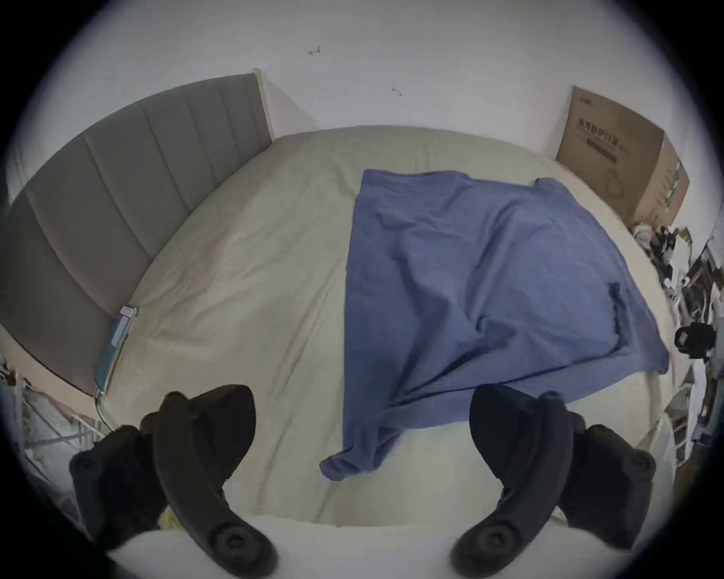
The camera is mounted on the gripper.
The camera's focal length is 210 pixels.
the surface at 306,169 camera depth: 18.3 in
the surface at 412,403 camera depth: 6.0 in
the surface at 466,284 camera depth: 9.2 in
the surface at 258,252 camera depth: 11.3 in
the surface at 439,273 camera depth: 9.5 in
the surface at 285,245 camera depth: 11.4 in
